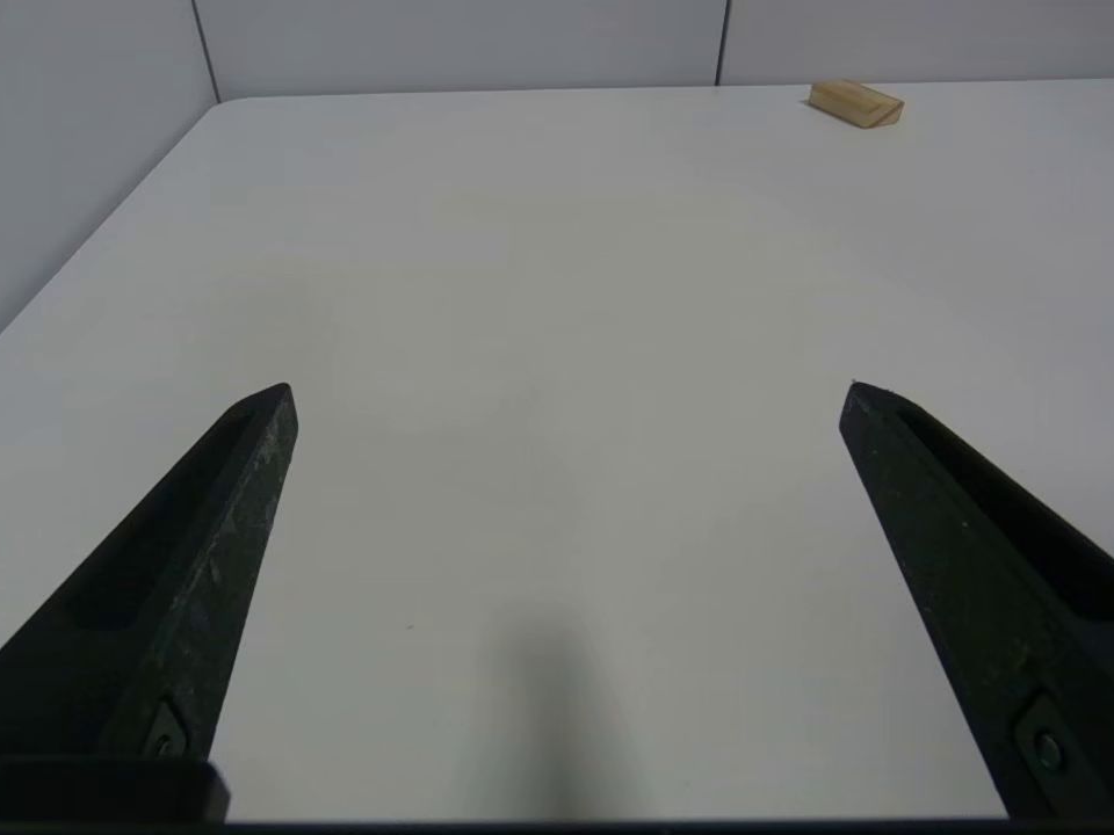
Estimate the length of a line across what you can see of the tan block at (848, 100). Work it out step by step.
Physical size ≈ 6.6 cm
Edges: (811, 86), (897, 120)
Apparent size = √((897 - 811)² + (120 - 86)²) = 92 px
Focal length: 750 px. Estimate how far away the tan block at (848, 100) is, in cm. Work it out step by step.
Distance = focal length · physical size / apparent size = 750 · 6.6 / 92 = 53.8 cm
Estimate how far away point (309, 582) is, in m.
0.260
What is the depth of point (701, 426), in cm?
30.9
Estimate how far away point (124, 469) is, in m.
0.303
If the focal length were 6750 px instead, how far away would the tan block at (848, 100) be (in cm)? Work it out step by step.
Distance = focal length · physical size / apparent size = 6750 · 6.6 / 92 = 484.2 cm
